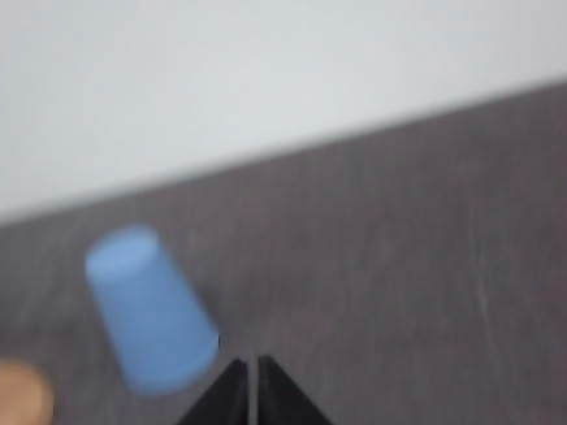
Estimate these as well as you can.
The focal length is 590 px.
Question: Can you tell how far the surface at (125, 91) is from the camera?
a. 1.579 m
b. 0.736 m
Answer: b. 0.736 m

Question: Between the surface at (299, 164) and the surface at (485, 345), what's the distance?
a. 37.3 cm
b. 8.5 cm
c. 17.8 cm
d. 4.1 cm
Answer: a. 37.3 cm

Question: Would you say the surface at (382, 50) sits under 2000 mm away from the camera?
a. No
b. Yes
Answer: b. Yes

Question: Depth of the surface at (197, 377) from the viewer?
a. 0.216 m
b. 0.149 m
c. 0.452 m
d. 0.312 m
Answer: c. 0.452 m

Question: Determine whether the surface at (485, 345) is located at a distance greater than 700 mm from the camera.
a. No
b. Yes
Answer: a. No

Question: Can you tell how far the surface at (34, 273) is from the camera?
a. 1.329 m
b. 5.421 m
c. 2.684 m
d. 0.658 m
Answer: d. 0.658 m

